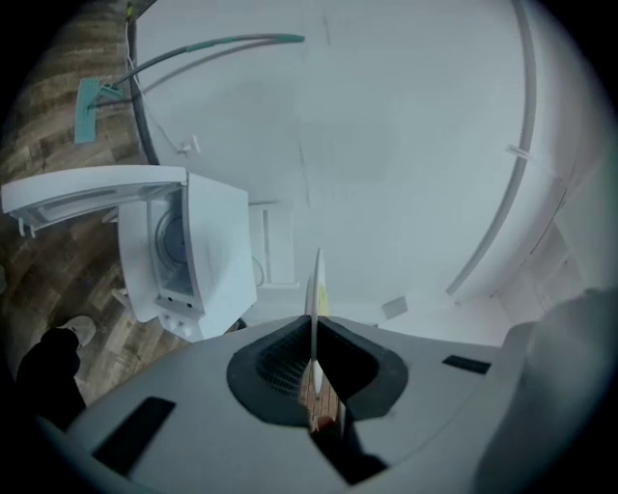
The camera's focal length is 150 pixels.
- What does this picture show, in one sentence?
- It is a fisheye view from a gripper in a white-walled room, with an open white appliance and a long-handled teal tool on a wood-look floor.
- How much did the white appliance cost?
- The photo can't tell.
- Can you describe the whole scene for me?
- A wide-angle, sideways view shows a room with a plain white wall and a wood-look floor. A white appliance stands by the wall with its door or lid open, and a teal flat-headed mop or similar tool leans nearby. A pale gripper with black parts fills the bottom of the view, and part of a person's dark-clothed leg and shoe can be seen at the lower left.
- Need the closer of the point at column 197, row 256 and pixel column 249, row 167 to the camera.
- the point at column 197, row 256
